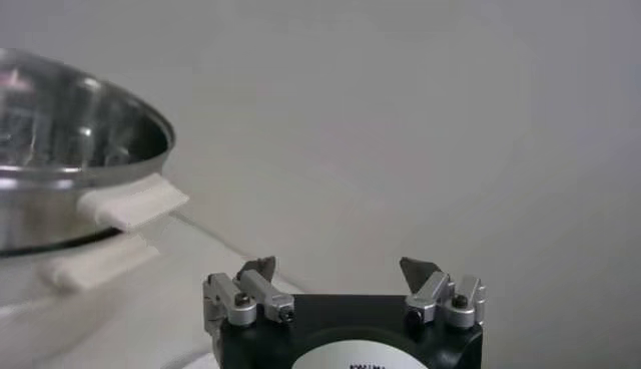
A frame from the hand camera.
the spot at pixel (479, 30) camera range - 421 mm
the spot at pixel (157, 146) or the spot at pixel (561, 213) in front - the spot at pixel (157, 146)
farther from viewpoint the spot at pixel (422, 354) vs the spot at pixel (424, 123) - the spot at pixel (424, 123)
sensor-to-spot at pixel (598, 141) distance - 408 mm
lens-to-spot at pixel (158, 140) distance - 361 mm
